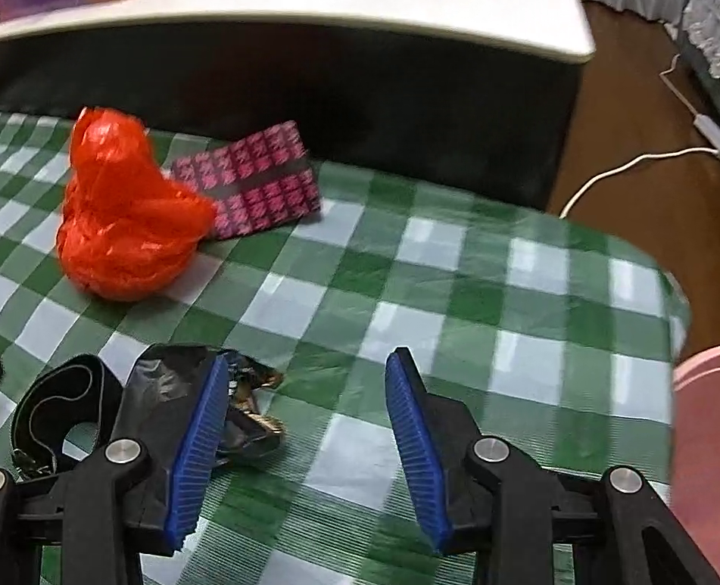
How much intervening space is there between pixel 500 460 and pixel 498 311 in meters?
0.139

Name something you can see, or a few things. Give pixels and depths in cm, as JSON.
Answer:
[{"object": "black crumpled bag", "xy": [170, 372], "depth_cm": 17.1}, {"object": "pink patterned packet", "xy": [257, 186], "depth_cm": 24.2}, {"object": "crumpled red plastic bag", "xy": [121, 227], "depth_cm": 18.0}]

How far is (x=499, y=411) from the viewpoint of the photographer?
0.592ft

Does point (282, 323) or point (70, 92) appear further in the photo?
point (70, 92)

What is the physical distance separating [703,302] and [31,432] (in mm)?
800

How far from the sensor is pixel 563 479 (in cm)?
8.0

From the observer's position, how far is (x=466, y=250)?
0.773 feet

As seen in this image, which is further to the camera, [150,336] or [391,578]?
[150,336]

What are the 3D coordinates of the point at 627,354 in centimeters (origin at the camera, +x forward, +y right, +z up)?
(19.2, 12.6, -3.1)

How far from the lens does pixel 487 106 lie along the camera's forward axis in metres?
0.211

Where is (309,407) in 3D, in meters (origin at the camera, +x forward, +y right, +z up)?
(0.184, -0.020, -0.047)

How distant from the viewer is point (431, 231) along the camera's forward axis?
24.5cm

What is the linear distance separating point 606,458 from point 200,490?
0.157 metres

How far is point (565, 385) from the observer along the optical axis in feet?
0.608

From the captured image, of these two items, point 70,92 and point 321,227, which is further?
point 70,92

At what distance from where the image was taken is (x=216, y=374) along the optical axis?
0.107 metres

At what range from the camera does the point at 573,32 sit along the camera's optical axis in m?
0.190

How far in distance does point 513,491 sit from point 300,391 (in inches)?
5.02
